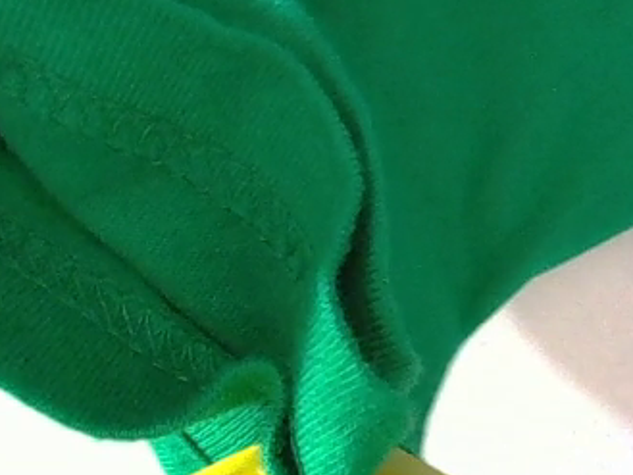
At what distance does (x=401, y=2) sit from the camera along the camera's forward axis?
21.0 centimetres

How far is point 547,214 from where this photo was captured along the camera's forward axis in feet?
0.723

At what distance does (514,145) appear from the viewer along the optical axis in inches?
8.53

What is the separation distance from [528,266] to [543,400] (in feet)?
0.143

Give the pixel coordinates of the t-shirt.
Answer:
(276, 81)

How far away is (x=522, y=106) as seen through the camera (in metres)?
0.216

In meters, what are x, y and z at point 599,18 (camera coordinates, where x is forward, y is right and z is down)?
(0.214, 0.081, -0.063)

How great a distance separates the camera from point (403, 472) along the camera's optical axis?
84 mm

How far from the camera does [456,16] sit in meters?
0.213

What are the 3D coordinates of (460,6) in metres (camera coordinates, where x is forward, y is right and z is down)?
(0.213, 0.041, -0.066)

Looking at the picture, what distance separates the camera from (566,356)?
23.2 centimetres

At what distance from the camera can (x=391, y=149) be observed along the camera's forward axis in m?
0.212
